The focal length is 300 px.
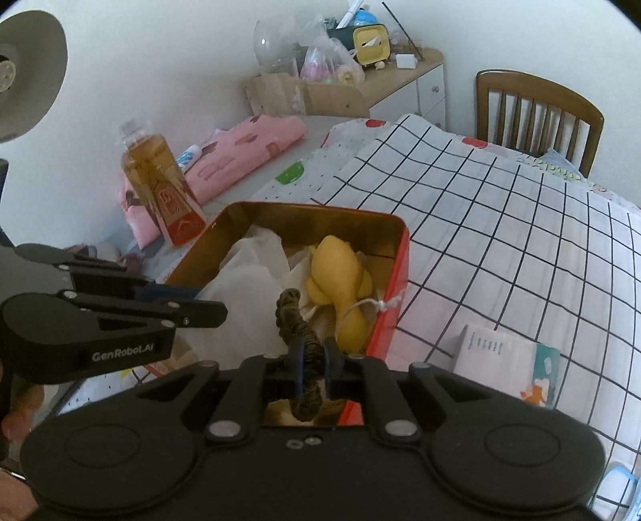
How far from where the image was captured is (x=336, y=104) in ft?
1.816

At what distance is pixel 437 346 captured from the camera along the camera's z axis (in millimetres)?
219

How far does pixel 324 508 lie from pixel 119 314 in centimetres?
12.5

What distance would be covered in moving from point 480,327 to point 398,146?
303mm

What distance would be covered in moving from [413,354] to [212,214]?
33.8 centimetres

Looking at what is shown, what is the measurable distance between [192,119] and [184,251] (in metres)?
0.432

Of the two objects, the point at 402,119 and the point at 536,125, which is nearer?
the point at 402,119

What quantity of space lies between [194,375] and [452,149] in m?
0.455

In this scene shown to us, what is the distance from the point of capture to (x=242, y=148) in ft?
1.677

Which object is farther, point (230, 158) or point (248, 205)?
point (230, 158)

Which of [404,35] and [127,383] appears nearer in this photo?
[127,383]

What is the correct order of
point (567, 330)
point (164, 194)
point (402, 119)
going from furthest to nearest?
point (402, 119) > point (164, 194) > point (567, 330)

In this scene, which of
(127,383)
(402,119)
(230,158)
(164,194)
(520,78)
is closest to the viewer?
(127,383)

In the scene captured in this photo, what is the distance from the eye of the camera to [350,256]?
0.792ft

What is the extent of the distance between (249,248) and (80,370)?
0.179 metres

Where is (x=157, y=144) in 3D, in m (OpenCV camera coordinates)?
(-0.189, -0.154, 0.299)

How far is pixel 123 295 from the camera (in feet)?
0.554

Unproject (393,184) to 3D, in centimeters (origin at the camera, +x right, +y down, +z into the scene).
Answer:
(10.0, -11.3, 36.2)

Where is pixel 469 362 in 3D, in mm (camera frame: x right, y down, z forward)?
(108, 63, 183)

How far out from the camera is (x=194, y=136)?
63.3 cm

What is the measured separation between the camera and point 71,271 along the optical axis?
13.2cm

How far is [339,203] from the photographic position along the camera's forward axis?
36.0 centimetres

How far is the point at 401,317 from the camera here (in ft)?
0.803
